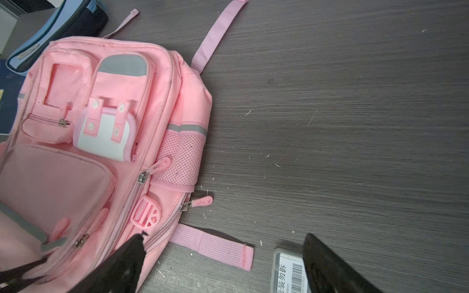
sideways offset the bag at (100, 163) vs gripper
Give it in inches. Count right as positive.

-6.4

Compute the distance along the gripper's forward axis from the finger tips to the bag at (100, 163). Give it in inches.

4.9

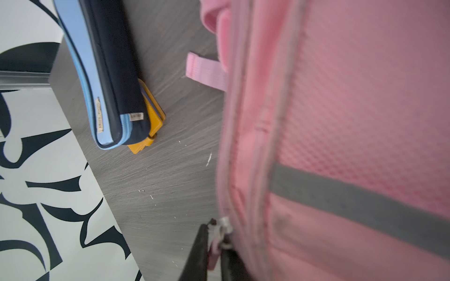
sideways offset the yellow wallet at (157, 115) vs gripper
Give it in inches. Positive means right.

-3.4

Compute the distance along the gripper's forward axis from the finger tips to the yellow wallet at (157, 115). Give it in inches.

6.5

